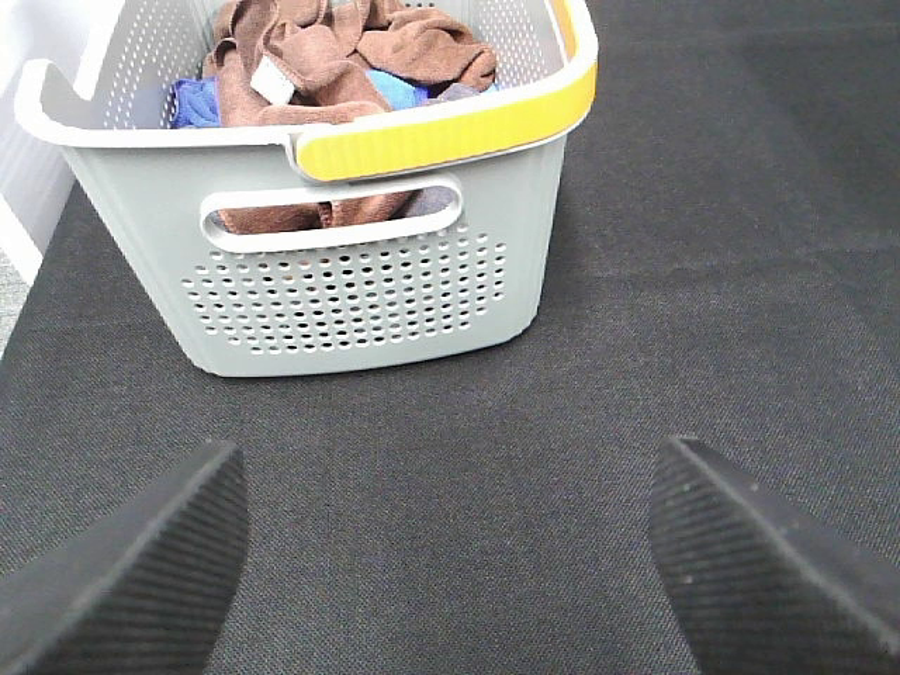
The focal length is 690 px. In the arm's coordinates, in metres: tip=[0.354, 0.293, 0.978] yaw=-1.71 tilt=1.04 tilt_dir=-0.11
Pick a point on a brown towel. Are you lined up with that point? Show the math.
Brown towel: at (317, 58)
Where the gripper would land, going straight down: below the picture
Error right in the picture ≈ -0.096 m
Error up in the picture ≈ 0.405 m
Picture right, in the arm's axes = (cos(yaw), sin(yaw)) = (cos(-1.71), sin(-1.71)) = (-0.139, -0.990)
Picture up, in the arm's axes = (-sin(yaw), cos(yaw)) = (0.990, -0.139)
Move = error right × picture right + error up × picture up = -0.096 × (-0.139, -0.990) + 0.405 × (0.990, -0.139) = (0.414, 0.039) m
Target = tip + move = (0.354, 0.293) + (0.414, 0.039) = (0.768, 0.332) m
Length of the move = √(0.414² + 0.039²) = 0.416 m
Lined up (within 0.02 m)? 0.416 ≥ 0.02, so no
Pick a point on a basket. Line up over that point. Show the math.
Basket: at (353, 281)
Where the gripper would land, going straight down: below the picture
Error right in the picture ≈ -0.052 m
Error up in the picture ≈ 0.191 m
Picture right, in the arm's axes = (cos(yaw), sin(yaw)) = (cos(-1.71), sin(-1.71)) = (-0.139, -0.990)
Picture up, in the arm's axes = (-sin(yaw), cos(yaw)) = (0.990, -0.139)
Move = error right × picture right + error up × picture up = -0.052 × (-0.139, -0.990) + 0.191 × (0.990, -0.139) = (0.196, 0.025) m
Target = tip + move = (0.354, 0.293) + (0.196, 0.025) = (0.550, 0.318) m
Length of the move = √(0.196² + 0.025²) = 0.198 m
Lined up already (within 0.02 m)? 0.198 ≥ 0.02, so no
